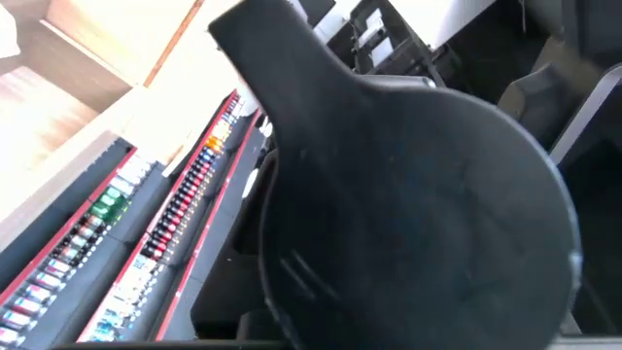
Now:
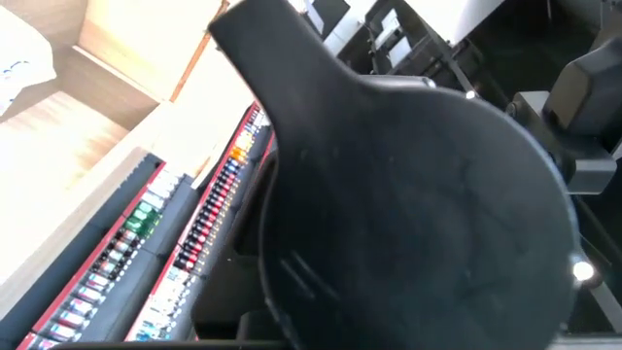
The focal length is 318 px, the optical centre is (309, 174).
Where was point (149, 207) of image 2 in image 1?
[117, 193]
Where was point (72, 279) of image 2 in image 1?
[30, 264]
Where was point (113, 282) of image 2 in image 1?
[75, 268]
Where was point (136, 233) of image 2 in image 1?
[102, 219]
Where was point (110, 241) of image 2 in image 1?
[73, 226]
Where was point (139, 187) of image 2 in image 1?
[108, 171]
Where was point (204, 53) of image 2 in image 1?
[181, 40]
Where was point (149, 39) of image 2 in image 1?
[124, 19]
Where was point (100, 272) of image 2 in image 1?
[61, 258]
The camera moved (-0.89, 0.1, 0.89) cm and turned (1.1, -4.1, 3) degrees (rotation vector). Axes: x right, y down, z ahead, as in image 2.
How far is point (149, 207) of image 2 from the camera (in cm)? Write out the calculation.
In image 1: (117, 193)
Lens distortion: small
With the camera's turn undone = (117, 193) rotated by (-1.1, 4.1, -3) degrees = (148, 207)
Disparity in x = 148 − 149 = -1 px, too small to triangulate
Depth ≈ 68.9 cm
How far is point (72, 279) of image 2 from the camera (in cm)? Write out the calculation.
In image 1: (30, 264)
Lens distortion: small
With the camera's turn undone = (30, 264) rotated by (-1.1, 4.1, -3) degrees = (71, 279)
Disparity in x = 71 − 72 = -1 px, too small to triangulate
Depth ≈ 52.9 cm
